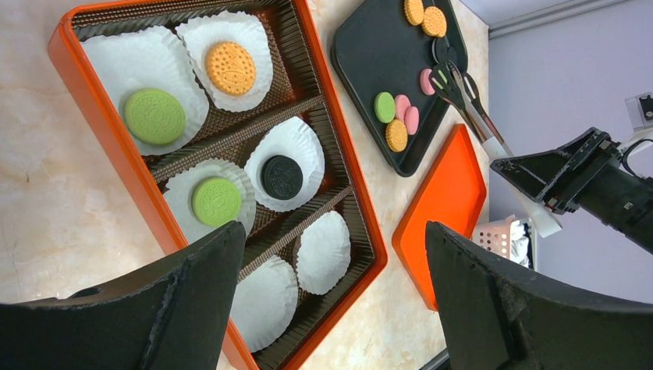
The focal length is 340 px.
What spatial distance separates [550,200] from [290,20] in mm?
354

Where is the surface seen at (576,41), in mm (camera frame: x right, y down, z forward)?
(567, -325, 744)

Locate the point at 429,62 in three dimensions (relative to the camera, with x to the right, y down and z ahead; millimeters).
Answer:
(183, -219, 593)

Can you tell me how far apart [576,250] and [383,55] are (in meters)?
0.651

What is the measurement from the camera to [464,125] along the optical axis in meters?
0.679

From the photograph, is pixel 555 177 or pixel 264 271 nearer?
pixel 264 271

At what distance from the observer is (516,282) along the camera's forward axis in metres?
0.079

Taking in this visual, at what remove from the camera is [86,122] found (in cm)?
24.4

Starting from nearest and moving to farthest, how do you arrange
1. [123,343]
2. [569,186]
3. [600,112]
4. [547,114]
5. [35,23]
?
[123,343], [35,23], [569,186], [600,112], [547,114]

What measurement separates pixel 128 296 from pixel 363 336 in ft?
1.488

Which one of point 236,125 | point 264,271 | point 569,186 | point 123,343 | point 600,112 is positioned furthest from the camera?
point 600,112

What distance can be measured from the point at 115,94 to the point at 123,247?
0.377 ft

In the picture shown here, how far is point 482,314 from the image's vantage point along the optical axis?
0.090m

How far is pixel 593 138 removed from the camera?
1.160ft

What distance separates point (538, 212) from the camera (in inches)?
16.10

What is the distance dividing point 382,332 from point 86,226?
1.350 ft

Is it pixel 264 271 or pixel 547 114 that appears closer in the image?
pixel 264 271

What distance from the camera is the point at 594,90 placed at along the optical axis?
721 mm

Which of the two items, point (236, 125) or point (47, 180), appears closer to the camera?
point (47, 180)

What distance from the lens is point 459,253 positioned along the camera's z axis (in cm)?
10.7

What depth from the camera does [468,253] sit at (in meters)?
0.103

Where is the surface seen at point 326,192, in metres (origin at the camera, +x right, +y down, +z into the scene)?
(0.000, 0.008, 0.377)

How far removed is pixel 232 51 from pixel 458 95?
0.324 metres
